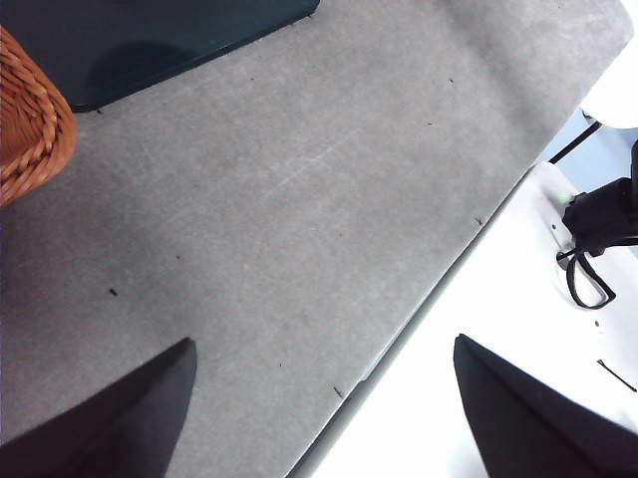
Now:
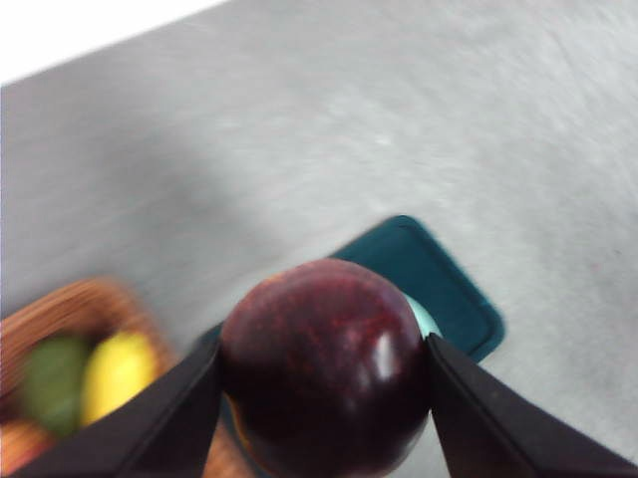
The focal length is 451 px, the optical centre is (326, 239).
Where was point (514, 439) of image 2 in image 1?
on the gripper
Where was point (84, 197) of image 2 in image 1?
out of view
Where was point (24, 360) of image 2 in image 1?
out of view
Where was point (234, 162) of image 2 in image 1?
out of view
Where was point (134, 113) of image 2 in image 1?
out of view
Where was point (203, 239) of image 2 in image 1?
out of view
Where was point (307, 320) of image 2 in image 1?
out of view
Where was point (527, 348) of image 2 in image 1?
[343, 21]
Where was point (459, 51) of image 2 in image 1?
out of view
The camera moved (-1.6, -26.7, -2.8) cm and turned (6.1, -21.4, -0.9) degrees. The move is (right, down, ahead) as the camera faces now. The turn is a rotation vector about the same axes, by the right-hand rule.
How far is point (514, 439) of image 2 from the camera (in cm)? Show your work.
Match in image 1: it moves with the camera, so can't triangulate
Depth by eye ≈ 7.4 cm
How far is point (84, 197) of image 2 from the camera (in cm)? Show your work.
Match in image 1: out of view, so can't triangulate
Depth by eye ≈ 45.2 cm
